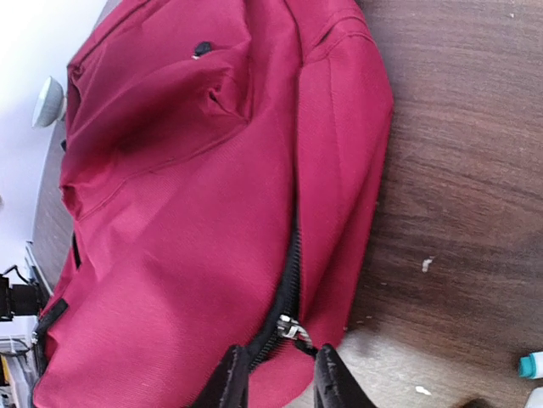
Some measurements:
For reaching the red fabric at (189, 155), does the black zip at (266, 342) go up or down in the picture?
up

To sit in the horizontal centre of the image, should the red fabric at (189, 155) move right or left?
right

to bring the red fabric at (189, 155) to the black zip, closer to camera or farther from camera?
closer

